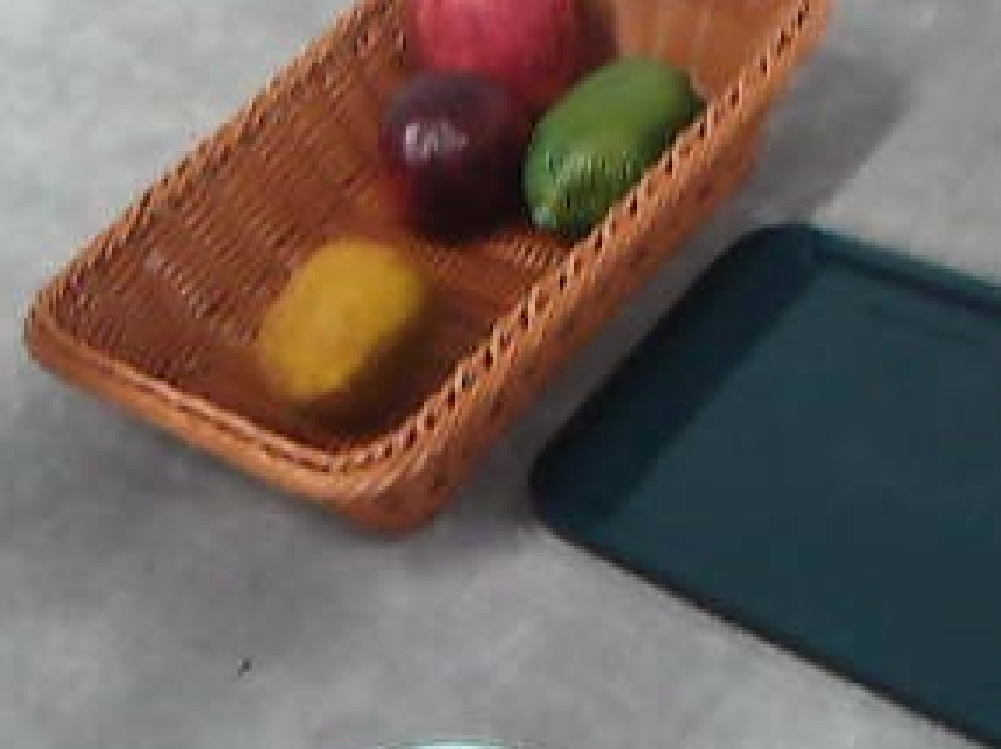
If x increases rightward in the image, is the image x of the green fruit located at column 614, row 120 minus the image x of the dark purple fruit located at column 453, row 138 positive or negative?
positive
Pushing the wicker basket located at column 155, row 306 rightward: does that bring it nearer the image centre?
yes
Would moving the dark purple fruit located at column 453, row 138 leftward in the camera view bring it horizontally closer to the green fruit located at column 614, row 120?
no
Which half of the photo, right or left, would you crop off to get rid of the part of the wicker basket located at column 155, row 306?
left
